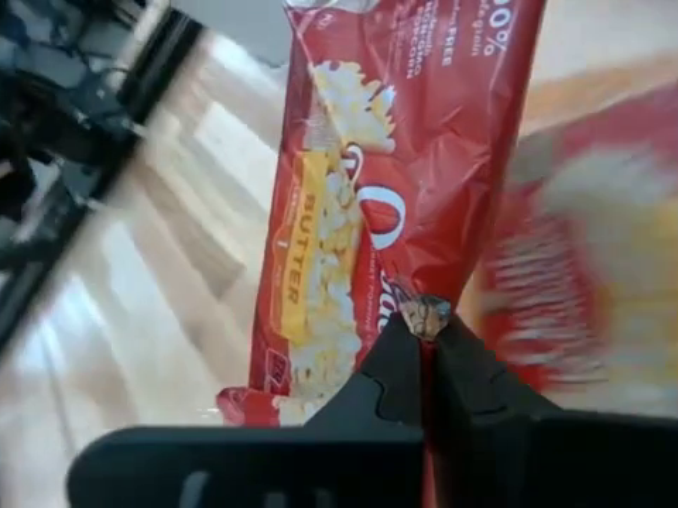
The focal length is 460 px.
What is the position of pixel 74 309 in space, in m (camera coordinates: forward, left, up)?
(0.559, 0.316, -0.067)

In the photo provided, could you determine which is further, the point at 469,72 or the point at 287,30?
the point at 287,30

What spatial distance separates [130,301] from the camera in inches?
19.36

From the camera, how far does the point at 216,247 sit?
1.413 feet

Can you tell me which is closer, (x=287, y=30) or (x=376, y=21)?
(x=376, y=21)

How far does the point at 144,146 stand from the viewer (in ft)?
1.92

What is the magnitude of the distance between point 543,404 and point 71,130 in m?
0.61

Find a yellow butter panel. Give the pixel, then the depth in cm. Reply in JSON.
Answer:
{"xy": [297, 251], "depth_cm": 15.0}

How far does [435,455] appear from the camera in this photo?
7.9cm

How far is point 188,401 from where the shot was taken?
0.39 m

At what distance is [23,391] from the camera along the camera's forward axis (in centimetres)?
57.2

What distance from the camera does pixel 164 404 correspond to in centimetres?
40.5

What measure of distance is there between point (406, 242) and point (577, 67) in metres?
0.21

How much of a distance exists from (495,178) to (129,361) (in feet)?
1.49

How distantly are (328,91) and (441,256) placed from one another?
5.8 cm

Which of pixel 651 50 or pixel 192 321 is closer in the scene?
pixel 651 50

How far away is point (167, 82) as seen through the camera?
1.958ft

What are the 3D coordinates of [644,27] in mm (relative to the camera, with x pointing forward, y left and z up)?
(227, -158, 117)
